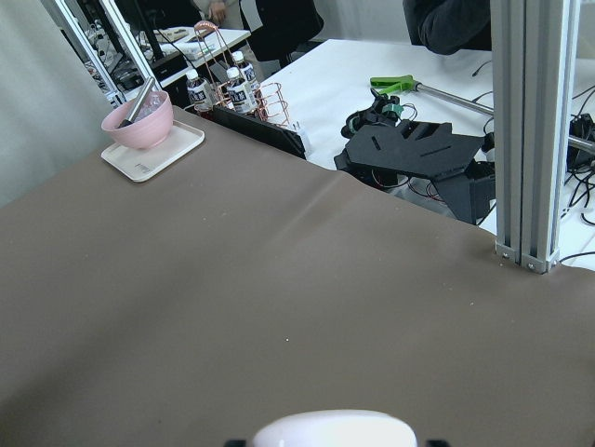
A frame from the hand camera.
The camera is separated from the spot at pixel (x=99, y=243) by 90.9 centimeters.
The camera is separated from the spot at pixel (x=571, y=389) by 42.5 centimeters.
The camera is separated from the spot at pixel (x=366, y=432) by 12.8 centimeters.
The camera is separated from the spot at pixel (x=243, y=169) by 94.5 centimeters.
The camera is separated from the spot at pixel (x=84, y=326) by 72.7 centimeters.
